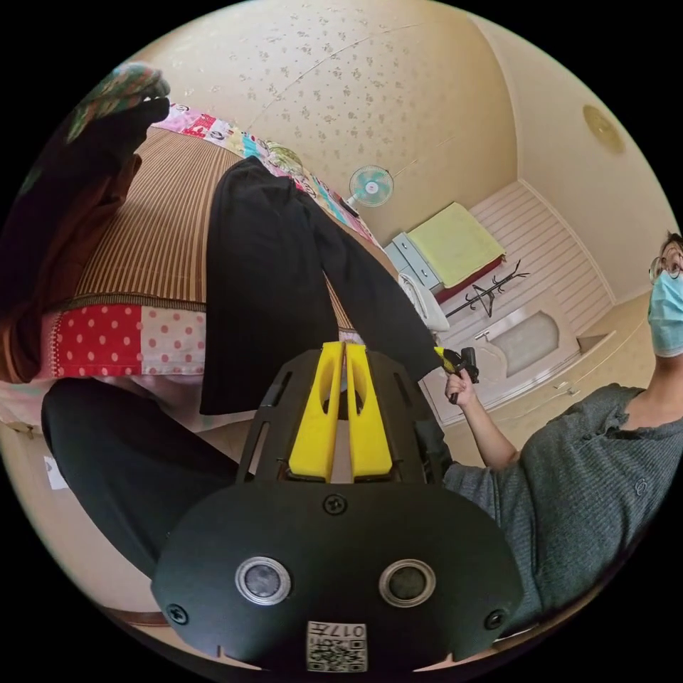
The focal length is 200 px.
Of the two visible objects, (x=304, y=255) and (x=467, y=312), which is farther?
(x=467, y=312)

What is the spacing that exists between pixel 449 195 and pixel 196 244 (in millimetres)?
3234

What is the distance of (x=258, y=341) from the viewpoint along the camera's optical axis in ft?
0.987

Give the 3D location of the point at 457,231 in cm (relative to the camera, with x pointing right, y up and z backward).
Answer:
(155.6, 162.9, -226.5)

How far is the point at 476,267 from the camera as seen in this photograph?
7.098 feet

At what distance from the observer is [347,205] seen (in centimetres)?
160.7

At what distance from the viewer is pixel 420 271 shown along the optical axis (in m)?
2.451

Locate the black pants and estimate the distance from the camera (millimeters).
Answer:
(266,277), 361 millimeters

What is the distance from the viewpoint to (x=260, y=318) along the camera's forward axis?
1.027ft

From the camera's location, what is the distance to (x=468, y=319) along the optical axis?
8.144 ft

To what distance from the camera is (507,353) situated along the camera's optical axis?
7.125ft

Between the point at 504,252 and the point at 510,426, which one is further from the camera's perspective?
the point at 504,252

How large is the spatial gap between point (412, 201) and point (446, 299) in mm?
1458

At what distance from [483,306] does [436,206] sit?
1580 mm

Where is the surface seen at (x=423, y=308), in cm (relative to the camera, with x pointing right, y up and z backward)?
(42.7, 21.9, -103.8)

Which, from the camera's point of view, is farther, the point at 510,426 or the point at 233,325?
the point at 510,426

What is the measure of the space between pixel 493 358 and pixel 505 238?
183.8cm

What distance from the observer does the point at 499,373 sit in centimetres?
222.2
